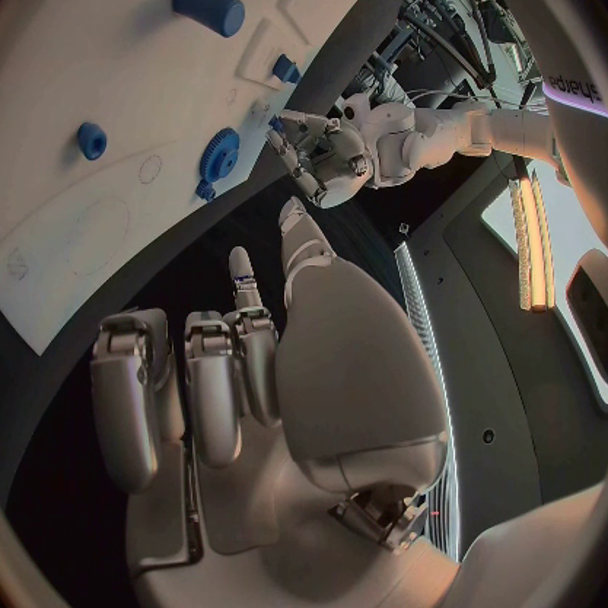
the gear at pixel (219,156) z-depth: 18.6 cm
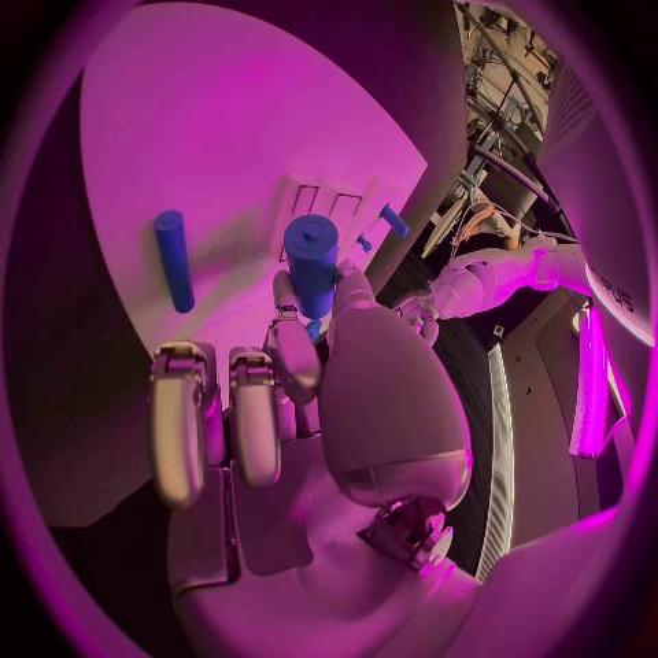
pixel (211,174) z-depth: 7.1 cm
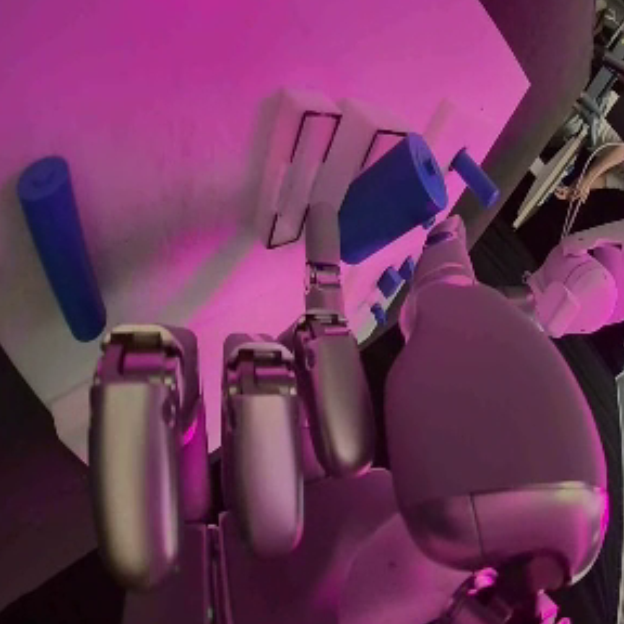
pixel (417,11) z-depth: 9.4 cm
